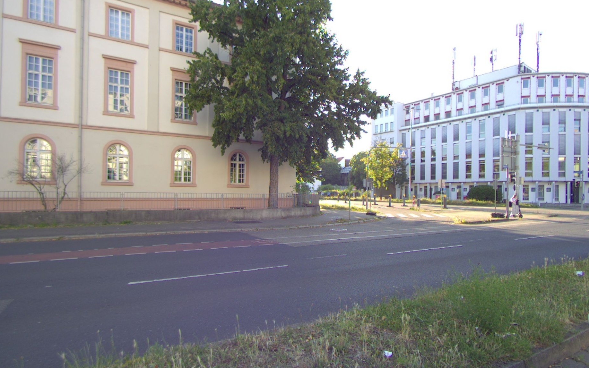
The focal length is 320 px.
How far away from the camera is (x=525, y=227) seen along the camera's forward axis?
1432 cm

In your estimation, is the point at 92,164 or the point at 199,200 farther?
the point at 199,200

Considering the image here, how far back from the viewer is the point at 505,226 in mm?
15027

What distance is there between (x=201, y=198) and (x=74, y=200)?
664 cm

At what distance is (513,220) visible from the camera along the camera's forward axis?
708 inches

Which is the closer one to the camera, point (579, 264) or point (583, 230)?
point (579, 264)

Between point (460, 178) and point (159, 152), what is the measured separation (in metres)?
58.0

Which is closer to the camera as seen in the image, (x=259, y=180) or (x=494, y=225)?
(x=494, y=225)

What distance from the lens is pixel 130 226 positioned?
510 inches

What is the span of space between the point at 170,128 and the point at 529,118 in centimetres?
5820

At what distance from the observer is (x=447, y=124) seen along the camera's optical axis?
6318 cm

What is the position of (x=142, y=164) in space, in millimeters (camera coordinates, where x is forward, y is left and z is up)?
(18564, 8902, 1080)

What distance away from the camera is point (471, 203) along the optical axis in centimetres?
3846

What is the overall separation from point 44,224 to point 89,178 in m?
5.02

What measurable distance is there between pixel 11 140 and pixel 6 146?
36 centimetres

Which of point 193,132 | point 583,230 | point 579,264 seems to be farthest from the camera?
point 193,132

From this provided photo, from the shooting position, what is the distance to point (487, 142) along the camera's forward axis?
57103 millimetres

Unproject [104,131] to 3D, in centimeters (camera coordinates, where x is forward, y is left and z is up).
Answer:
(1769, 1056, 280)

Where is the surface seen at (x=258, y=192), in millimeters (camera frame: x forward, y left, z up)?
(22117, 2506, -554)

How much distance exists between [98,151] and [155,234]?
357 inches

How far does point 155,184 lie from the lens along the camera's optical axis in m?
18.9

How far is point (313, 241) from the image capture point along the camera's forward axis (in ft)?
32.4

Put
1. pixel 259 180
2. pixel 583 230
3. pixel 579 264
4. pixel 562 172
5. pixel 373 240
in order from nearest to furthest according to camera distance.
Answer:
pixel 579 264 < pixel 373 240 < pixel 583 230 < pixel 259 180 < pixel 562 172
